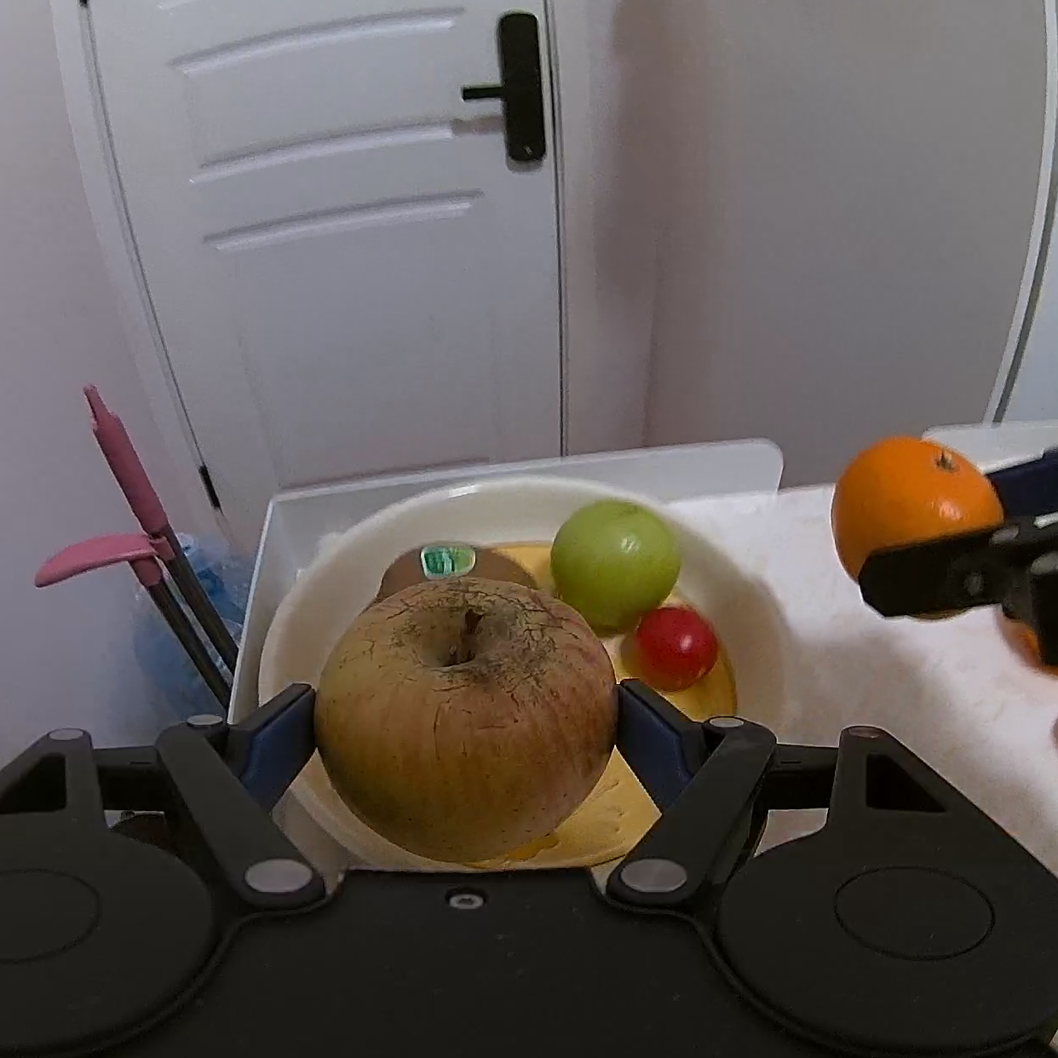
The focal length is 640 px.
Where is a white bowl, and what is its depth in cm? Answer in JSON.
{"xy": [761, 641], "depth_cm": 22.6}
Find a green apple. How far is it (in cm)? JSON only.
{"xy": [617, 562], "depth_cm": 23.6}
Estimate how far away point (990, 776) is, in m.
0.186
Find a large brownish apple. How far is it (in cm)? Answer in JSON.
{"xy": [467, 707], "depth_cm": 11.8}
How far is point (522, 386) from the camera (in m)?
1.227
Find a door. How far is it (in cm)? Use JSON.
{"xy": [338, 215], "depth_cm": 96.5}
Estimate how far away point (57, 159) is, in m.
0.725
